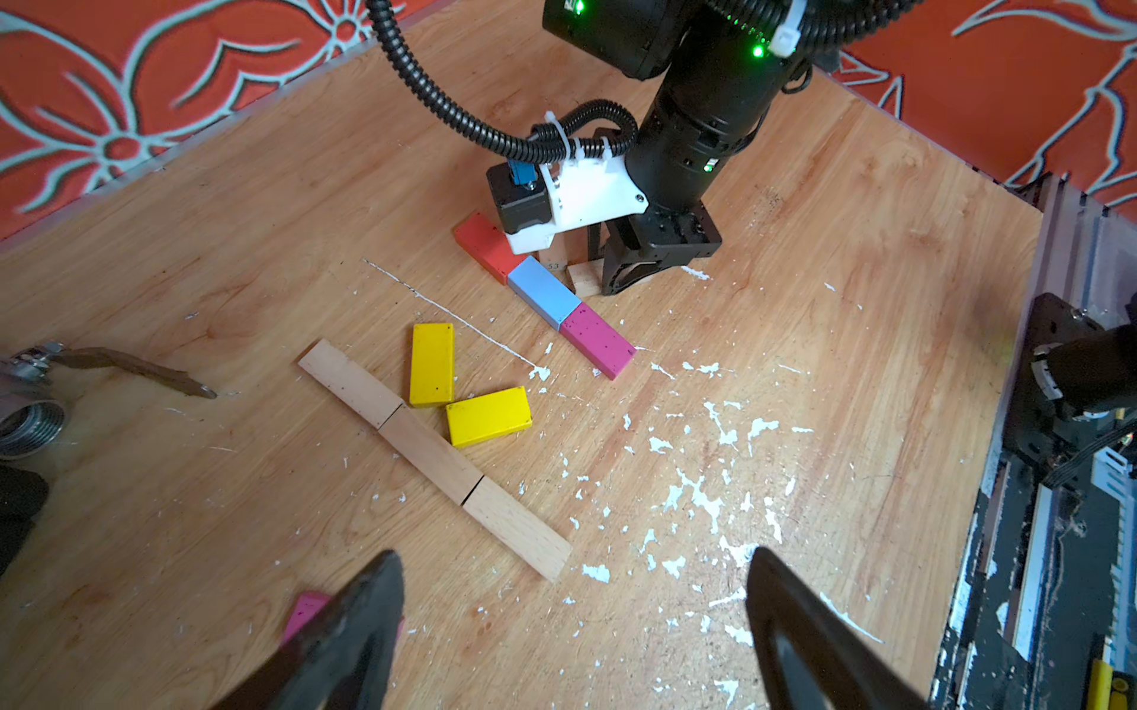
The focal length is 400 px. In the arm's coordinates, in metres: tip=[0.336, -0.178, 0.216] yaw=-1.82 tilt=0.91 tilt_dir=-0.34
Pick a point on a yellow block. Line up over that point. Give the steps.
Yellow block: pixel (483, 418)
Where the gripper would land: (541, 551)
Gap right in the image ≈ -0.045 m
Gap up in the image ≈ 0.081 m
Image right, in the arm's axes = (cos(yaw), sin(yaw)) = (cos(-1.82), sin(-1.82)) = (-0.247, -0.969)
Image up, in the arm's axes = (-sin(yaw), cos(yaw)) = (0.969, -0.247)
Move = gap right * image right + gap up * image up = -0.045 * (-0.247, -0.969) + 0.081 * (0.969, -0.247) = (0.090, 0.024) m
New position = tip + move = (0.336, -0.178) + (0.090, 0.024) = (0.426, -0.154) m
Distance to move = sqrt(0.090^2 + 0.024^2) = 0.093 m
Already lined up (within 0.02 m)? 0.093 >= 0.02, so no
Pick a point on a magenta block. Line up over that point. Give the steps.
Magenta block: pixel (586, 329)
Where the gripper would land: (541, 551)
Gap right in the image ≈ 0.030 m
Gap up in the image ≈ 0.153 m
Image right, in the arm's axes = (cos(yaw), sin(yaw)) = (cos(-1.82), sin(-1.82)) = (-0.247, -0.969)
Image up, in the arm's axes = (-sin(yaw), cos(yaw)) = (0.969, -0.247)
Move = gap right * image right + gap up * image up = 0.030 * (-0.247, -0.969) + 0.153 * (0.969, -0.247) = (0.141, -0.067) m
New position = tip + move = (0.336, -0.178) + (0.141, -0.067) = (0.477, -0.245) m
Distance to move = sqrt(0.141^2 + (-0.067)^2) = 0.156 m
Already lined up (within 0.02 m)? 0.156 >= 0.02, so no
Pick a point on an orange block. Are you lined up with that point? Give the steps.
Orange block: pixel (483, 240)
Where the gripper would land: (541, 551)
Gap right in the image ≈ -0.059 m
Gap up in the image ≈ 0.227 m
Image right, in the arm's axes = (cos(yaw), sin(yaw)) = (cos(-1.82), sin(-1.82)) = (-0.247, -0.969)
Image up, in the arm's axes = (-sin(yaw), cos(yaw)) = (0.969, -0.247)
Move = gap right * image right + gap up * image up = -0.059 * (-0.247, -0.969) + 0.227 * (0.969, -0.247) = (0.235, 0.001) m
New position = tip + move = (0.336, -0.178) + (0.235, 0.001) = (0.571, -0.177) m
Distance to move = sqrt(0.235^2 + 0.001^2) = 0.235 m
Lined up (within 0.02 m)? 0.235 >= 0.02, so no
